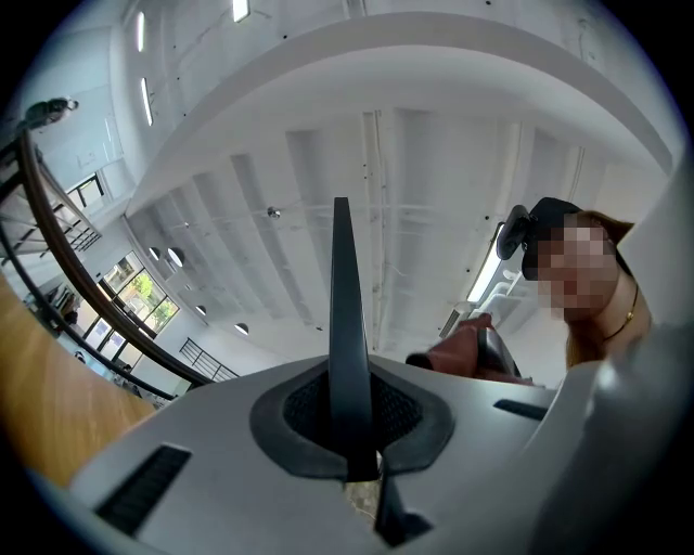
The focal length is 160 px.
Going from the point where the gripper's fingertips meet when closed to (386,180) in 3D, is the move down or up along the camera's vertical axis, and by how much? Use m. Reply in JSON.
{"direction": "up", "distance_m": 1.320}

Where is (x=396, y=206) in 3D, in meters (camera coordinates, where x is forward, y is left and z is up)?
(2.164, -0.715, 0.984)

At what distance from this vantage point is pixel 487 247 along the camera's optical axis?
2.07 m

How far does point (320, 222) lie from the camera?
2.91 metres

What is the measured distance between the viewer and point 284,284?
443.5 centimetres

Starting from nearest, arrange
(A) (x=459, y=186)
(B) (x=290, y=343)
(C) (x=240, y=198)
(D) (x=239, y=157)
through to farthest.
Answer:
(A) (x=459, y=186)
(D) (x=239, y=157)
(C) (x=240, y=198)
(B) (x=290, y=343)

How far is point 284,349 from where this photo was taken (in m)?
5.57

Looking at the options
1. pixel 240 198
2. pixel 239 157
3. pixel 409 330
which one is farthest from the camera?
pixel 409 330

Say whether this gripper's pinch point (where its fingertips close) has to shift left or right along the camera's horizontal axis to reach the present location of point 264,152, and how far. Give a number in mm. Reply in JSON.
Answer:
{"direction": "left", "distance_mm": 1432}

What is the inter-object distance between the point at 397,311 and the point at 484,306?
1.96 meters

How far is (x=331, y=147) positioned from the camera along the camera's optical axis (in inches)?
79.09

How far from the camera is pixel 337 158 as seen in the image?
2.08 m

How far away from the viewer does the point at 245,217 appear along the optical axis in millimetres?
3346

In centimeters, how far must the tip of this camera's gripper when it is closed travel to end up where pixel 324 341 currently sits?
613.6

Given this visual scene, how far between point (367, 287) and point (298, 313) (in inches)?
117.66

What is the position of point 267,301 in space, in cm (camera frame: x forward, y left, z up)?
(555.7, 281.6, -93.2)

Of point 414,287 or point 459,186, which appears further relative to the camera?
point 414,287

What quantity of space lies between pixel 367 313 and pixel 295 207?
9.564 ft

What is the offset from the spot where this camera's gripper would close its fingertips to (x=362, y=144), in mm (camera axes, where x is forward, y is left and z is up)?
(1608, -204, 1688)

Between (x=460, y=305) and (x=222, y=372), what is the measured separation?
7.57 metres

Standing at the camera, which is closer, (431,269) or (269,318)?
(431,269)

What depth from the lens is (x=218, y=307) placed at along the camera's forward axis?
21.162 ft

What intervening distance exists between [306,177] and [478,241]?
289.4 cm

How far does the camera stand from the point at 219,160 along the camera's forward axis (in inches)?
99.95

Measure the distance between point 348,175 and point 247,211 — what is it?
242.2 cm

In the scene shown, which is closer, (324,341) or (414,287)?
(414,287)

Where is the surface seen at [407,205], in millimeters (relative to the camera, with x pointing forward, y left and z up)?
(2116, -860, 990)
